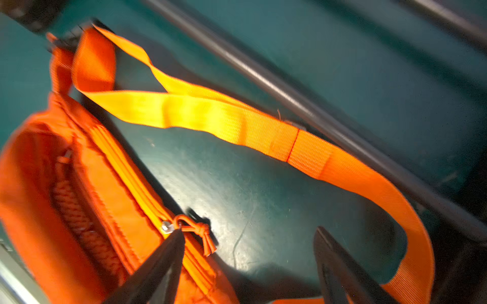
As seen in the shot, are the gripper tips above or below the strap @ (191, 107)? Below.
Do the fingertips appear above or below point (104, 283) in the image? Above.
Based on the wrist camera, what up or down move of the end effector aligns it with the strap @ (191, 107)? Up: 4.3 cm.
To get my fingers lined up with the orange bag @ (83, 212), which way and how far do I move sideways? Left: 17.1 cm.
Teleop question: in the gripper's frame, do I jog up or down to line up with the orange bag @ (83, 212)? Down.
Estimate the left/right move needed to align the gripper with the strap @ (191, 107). Left: 5.9 cm.
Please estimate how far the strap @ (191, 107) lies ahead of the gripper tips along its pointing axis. About 11.3 cm.
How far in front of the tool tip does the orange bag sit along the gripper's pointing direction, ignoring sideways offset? About 6.6 cm.
